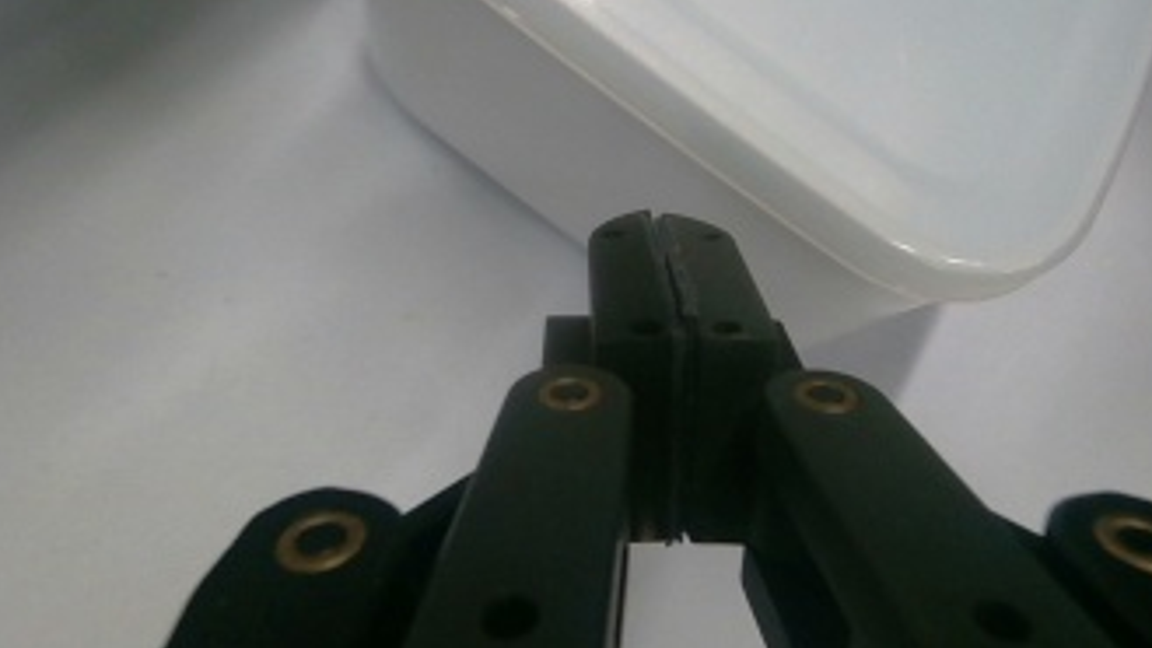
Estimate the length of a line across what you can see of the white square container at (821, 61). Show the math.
Real size ≈ 12.4 cm
Edge pixels: (411, 108), (1132, 108)
Size in pixels = 1132 - 411 = 721 px
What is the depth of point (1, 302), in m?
0.123
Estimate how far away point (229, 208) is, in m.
0.139
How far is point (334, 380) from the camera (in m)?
0.135
